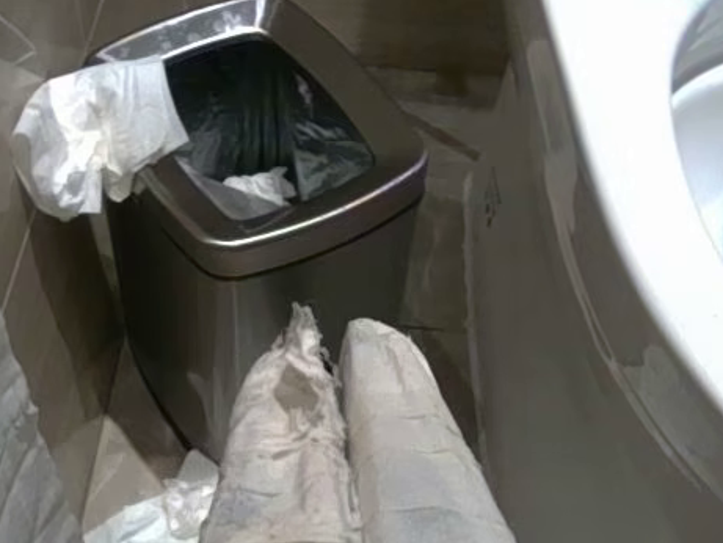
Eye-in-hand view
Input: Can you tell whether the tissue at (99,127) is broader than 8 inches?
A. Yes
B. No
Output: B
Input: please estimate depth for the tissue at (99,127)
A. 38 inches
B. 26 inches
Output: B
